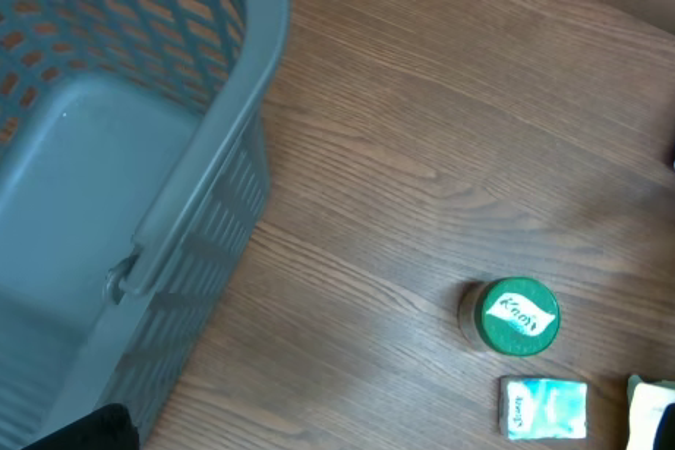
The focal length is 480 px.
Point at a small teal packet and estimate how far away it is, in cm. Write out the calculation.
Location: (542, 403)
Endpoints: (501, 408), (584, 408)
Size in pixels = 584 − 501 = 83 px
True size ≈ 7.7 cm
Distance = focal length × true size ÷ size in pixels = 480 × 7.7 ÷ 83 = 44.5 cm
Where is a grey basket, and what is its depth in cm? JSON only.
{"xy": [84, 170], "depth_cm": 44.5}
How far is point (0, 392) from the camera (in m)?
0.420
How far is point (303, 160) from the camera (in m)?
0.481
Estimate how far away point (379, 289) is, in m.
0.470
